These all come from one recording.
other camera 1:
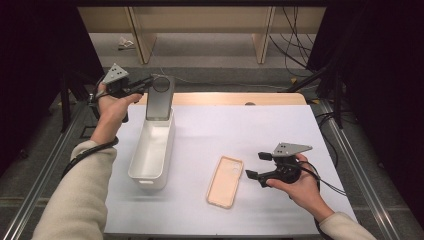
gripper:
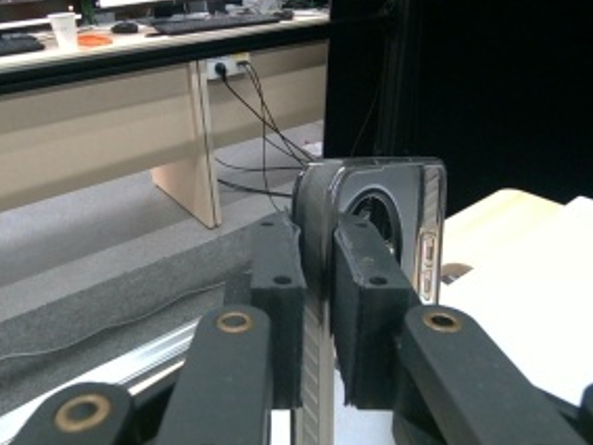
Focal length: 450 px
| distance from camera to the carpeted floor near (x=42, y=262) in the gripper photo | 1.7 metres |
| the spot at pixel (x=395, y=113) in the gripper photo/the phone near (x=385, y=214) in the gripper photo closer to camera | The phone near (x=385, y=214) in the gripper photo |
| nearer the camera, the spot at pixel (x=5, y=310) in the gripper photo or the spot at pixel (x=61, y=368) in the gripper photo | The spot at pixel (x=61, y=368) in the gripper photo |
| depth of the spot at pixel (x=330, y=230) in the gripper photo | 0.1 metres |
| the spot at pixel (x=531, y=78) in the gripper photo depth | 1.2 metres |
